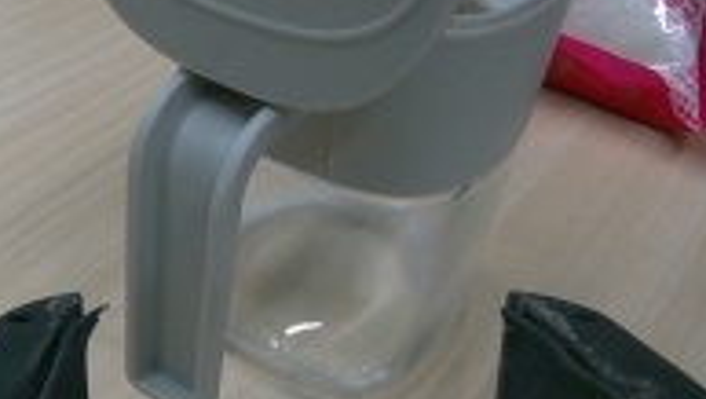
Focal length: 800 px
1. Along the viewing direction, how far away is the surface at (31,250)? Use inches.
Maybe 9.0 in.
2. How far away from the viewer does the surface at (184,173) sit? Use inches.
5.4 in.
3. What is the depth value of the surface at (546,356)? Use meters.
0.094 m or so.
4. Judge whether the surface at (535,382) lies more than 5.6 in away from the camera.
No
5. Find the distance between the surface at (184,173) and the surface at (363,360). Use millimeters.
Just about 97 mm.
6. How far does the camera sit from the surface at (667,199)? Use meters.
The surface at (667,199) sits about 0.297 m away.
